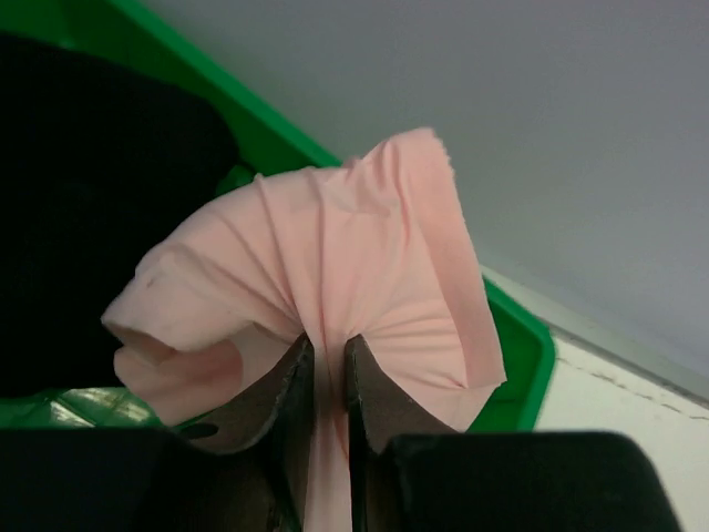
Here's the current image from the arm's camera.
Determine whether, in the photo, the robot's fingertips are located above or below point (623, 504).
above
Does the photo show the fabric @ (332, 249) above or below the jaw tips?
above
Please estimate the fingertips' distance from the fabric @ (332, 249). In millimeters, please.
approx. 33 millimeters
